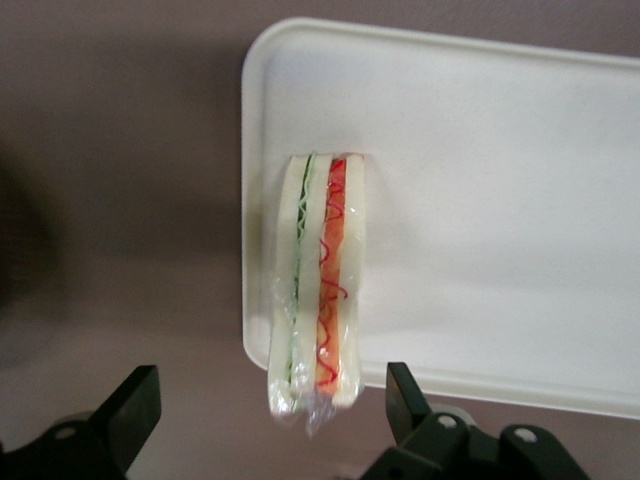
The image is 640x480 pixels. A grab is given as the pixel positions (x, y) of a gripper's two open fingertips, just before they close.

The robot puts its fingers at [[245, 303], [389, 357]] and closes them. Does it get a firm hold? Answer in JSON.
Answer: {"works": true}

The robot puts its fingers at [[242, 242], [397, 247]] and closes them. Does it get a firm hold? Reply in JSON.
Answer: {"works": true}

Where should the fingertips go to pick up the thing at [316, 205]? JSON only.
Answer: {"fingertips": [[258, 324], [375, 332]]}

